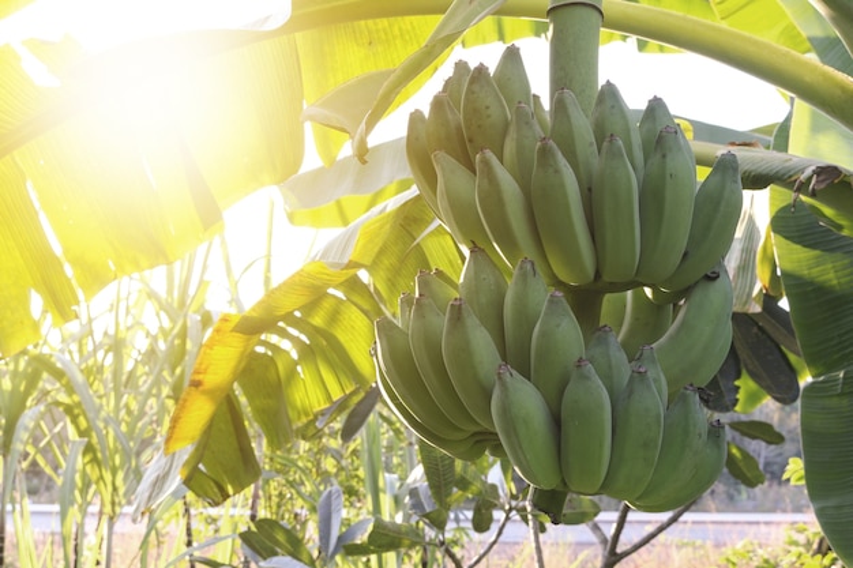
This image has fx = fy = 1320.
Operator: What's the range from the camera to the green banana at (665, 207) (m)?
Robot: Approximately 1.017 meters.
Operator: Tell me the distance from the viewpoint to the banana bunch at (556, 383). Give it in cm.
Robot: 97.7 centimeters from the camera.
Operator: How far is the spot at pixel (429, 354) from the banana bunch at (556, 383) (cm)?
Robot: Around 10.7 centimeters.
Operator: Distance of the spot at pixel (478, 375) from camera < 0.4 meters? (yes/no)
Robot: No.
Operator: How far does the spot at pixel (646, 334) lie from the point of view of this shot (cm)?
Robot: That's 109.2 centimeters.
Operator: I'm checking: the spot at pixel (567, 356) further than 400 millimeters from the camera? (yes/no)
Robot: Yes.
